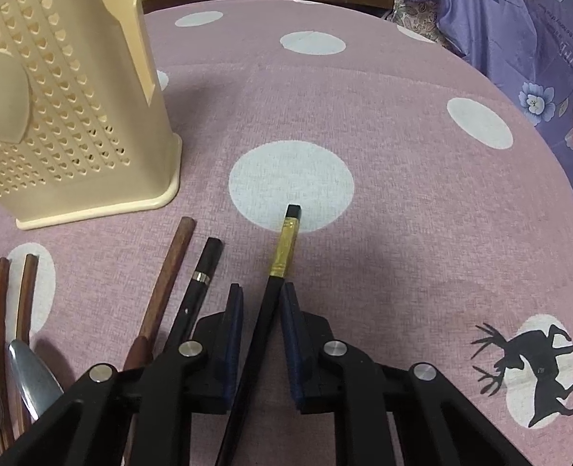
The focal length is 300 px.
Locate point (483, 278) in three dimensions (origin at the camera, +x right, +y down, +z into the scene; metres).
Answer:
(0.110, 0.026, 0.135)

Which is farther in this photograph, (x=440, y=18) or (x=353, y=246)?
(x=440, y=18)

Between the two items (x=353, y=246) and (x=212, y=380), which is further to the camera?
(x=353, y=246)

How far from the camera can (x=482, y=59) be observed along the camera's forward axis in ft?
1.459

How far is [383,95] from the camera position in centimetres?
21.5

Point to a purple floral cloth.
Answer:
[572, 75]

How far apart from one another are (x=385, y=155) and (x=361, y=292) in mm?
93

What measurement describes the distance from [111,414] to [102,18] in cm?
12.2

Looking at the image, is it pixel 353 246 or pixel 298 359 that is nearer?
pixel 298 359

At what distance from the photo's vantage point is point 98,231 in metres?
0.148

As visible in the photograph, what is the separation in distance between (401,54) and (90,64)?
303mm

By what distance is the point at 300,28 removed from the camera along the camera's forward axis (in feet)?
0.949

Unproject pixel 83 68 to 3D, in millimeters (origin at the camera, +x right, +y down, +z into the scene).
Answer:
(-74, -60, 77)

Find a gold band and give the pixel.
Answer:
[277, 272]

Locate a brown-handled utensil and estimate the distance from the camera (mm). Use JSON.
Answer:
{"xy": [164, 282], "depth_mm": 130}

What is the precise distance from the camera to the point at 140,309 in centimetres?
12.7

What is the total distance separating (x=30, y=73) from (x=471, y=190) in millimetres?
244

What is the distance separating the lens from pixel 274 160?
0.175 m

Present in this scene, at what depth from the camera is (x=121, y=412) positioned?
0.186 feet

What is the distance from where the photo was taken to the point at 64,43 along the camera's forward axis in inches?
2.54
